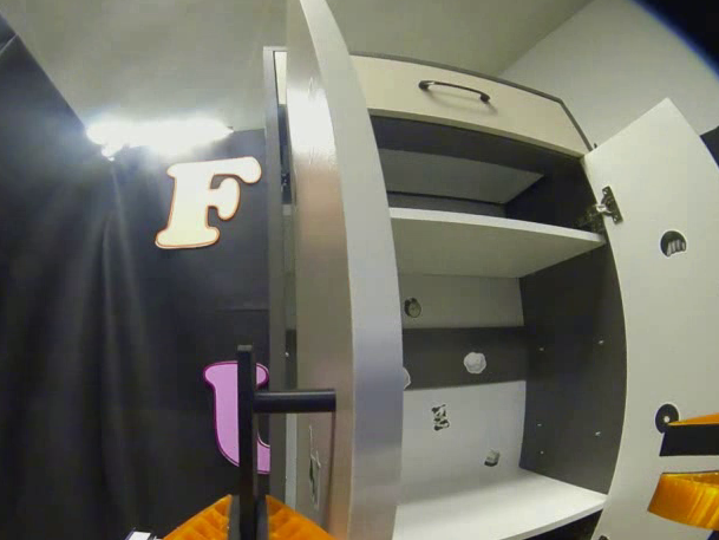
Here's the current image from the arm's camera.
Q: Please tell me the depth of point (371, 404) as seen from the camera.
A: 9.6 cm.
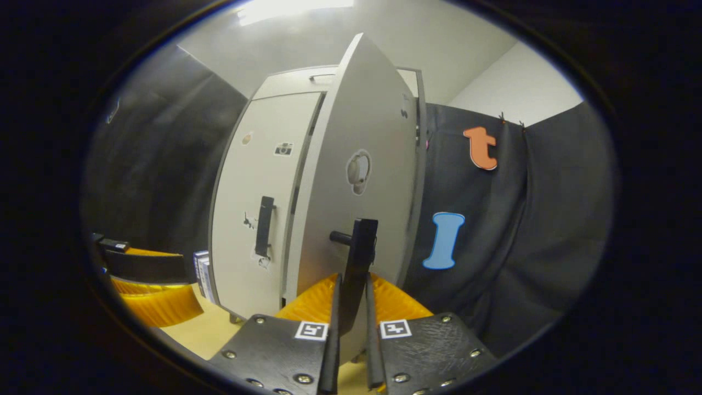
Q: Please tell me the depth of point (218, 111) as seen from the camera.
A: 64.6 cm.
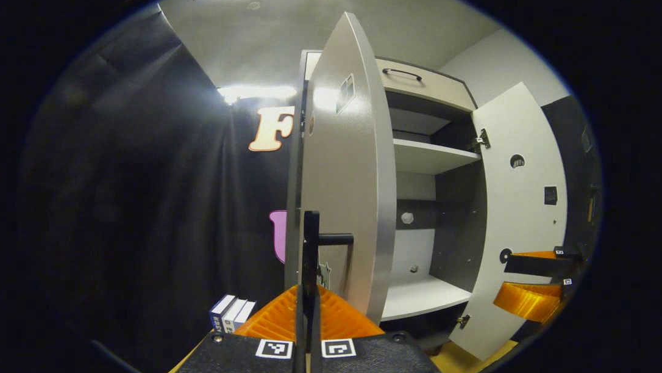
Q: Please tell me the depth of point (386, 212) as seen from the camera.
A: 10.1 cm.
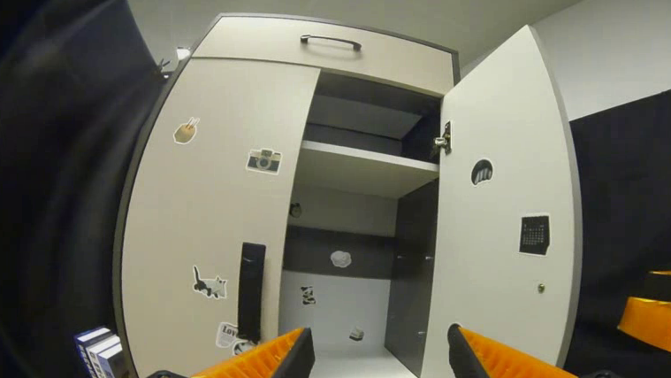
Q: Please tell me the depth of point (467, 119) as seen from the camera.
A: 36.7 cm.
